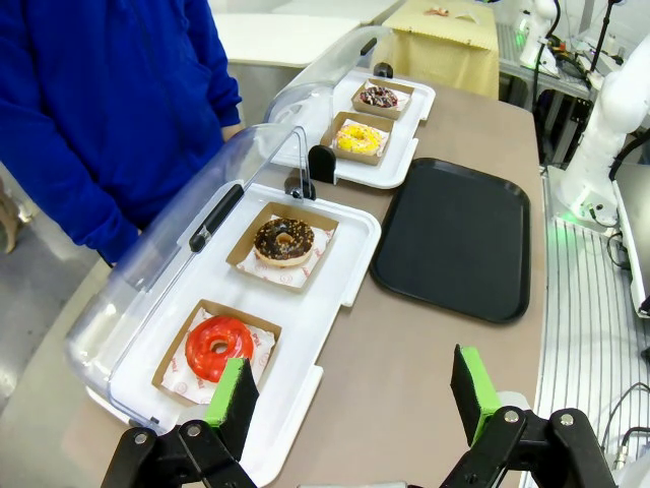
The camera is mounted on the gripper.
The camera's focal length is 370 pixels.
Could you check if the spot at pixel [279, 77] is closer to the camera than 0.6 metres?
no
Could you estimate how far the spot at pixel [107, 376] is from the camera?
0.348 metres
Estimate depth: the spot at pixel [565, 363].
0.555 metres
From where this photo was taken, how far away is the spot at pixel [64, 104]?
0.418 metres
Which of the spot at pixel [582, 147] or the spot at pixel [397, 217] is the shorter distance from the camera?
the spot at pixel [397, 217]
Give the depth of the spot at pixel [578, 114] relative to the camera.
1.511 metres
